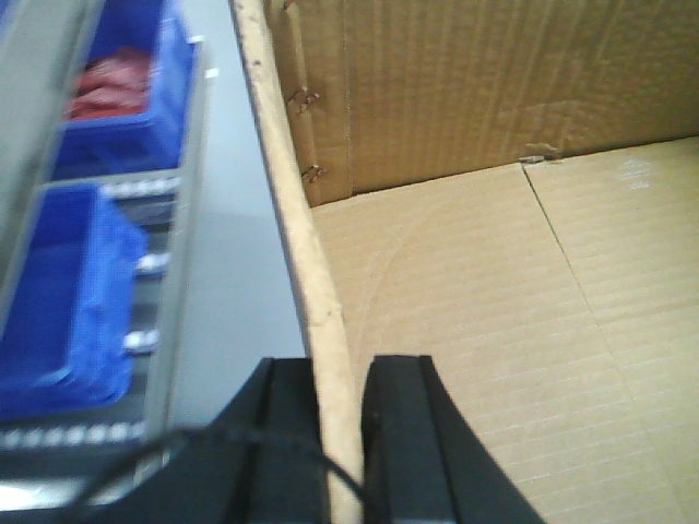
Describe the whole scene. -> A gripper with dark fingers is at the edge of an open brown cardboard box, and the inside of the box looks empty where it is visible. To the left, out of focus, blue plastic bins sit on what looks like a roller conveyor, and one holds something reddish.
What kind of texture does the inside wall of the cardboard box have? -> Faint corrugated ridges
which one is more distant the spot at <501, 147> or the spot at <320, 336> -> The spot at <501, 147> sits farther back.
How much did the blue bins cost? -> The photo doesn't show what the blue bins cost, so I can't tell.
